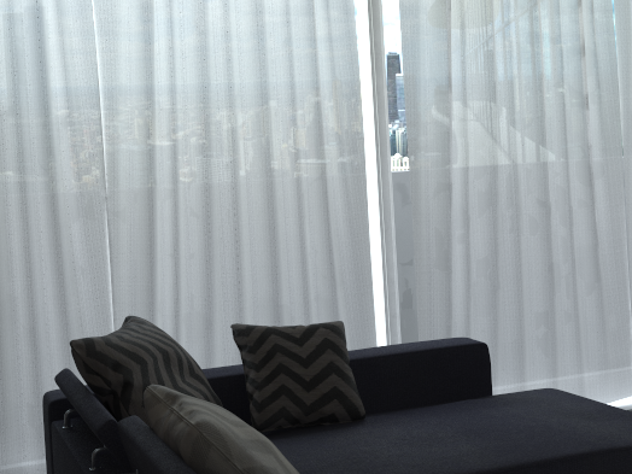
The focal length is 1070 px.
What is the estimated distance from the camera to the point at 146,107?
4145 mm

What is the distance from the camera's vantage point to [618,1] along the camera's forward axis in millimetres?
4921

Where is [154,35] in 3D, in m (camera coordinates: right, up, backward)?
(-0.64, 0.81, -4.23)

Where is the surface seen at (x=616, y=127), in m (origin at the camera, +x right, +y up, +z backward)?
(1.41, 0.51, -4.94)

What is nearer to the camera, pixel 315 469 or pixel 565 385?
pixel 315 469

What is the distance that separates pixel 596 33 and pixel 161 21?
204 cm

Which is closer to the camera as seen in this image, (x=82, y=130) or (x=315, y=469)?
(x=315, y=469)

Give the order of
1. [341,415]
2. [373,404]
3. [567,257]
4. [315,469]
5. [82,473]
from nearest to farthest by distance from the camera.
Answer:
1. [82,473]
2. [315,469]
3. [341,415]
4. [373,404]
5. [567,257]

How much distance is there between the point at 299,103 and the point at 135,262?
950mm

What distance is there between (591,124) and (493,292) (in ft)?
3.07

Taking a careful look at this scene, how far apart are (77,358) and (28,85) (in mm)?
1415

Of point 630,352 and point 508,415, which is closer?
point 508,415

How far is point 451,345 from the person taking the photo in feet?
13.2

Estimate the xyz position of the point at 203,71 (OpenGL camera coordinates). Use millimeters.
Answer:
(-450, 660, -4230)

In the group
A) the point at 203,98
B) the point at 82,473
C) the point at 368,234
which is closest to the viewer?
the point at 82,473

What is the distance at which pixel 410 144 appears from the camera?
15.0 feet

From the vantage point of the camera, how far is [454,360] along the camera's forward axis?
400 centimetres

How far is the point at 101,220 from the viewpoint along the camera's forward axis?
4.16 metres

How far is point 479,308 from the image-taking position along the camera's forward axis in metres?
4.75

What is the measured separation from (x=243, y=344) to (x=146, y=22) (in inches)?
52.9

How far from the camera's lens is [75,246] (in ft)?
13.6

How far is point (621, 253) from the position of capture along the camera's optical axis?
16.3ft

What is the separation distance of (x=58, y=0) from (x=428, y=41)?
5.19ft
